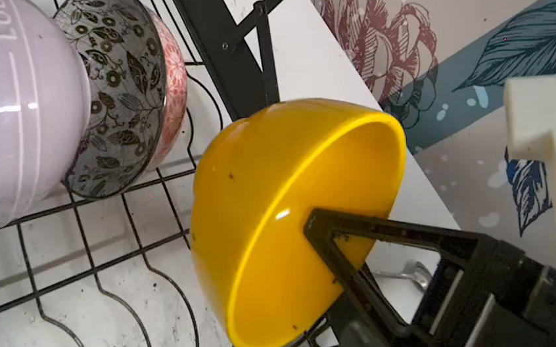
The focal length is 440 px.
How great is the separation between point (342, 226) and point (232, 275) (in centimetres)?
8.6

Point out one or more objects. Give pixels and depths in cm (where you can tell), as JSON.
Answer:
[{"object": "lilac bowl", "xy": [0, 115], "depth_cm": 14.5}, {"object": "yellow bowl", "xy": [279, 211]}]

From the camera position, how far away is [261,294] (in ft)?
0.752

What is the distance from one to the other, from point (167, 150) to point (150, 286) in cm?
9.8

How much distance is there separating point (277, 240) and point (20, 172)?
132 mm

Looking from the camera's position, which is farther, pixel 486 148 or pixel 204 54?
pixel 486 148

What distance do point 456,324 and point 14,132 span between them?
0.611 feet

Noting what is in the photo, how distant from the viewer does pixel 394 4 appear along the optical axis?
0.698m

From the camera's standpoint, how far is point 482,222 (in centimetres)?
72.2

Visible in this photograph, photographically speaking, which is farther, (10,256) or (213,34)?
(213,34)

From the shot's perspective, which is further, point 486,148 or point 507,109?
point 486,148

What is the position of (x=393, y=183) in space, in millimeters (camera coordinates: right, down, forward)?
(52, 2, 242)

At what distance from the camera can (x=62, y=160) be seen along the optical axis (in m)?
0.185

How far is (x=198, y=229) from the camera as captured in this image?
0.197m

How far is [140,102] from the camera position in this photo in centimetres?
26.2

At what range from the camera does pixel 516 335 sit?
0.611 ft

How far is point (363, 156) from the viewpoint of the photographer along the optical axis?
23.4cm

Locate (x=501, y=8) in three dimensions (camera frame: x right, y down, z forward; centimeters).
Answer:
(27.2, -20.1, 63.1)
